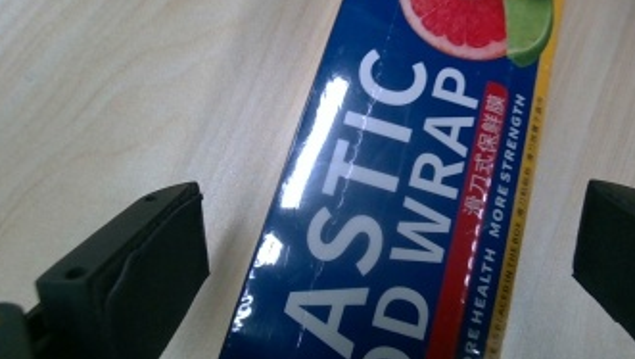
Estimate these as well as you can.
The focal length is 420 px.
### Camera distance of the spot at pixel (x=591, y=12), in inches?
6.0 in

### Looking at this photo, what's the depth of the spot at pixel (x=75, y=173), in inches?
5.1 in

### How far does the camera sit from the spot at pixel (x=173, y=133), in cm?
13.4 cm

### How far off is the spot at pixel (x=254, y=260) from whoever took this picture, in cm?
7.8 cm

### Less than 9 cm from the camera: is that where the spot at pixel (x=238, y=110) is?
no

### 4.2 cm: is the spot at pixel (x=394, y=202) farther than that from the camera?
yes

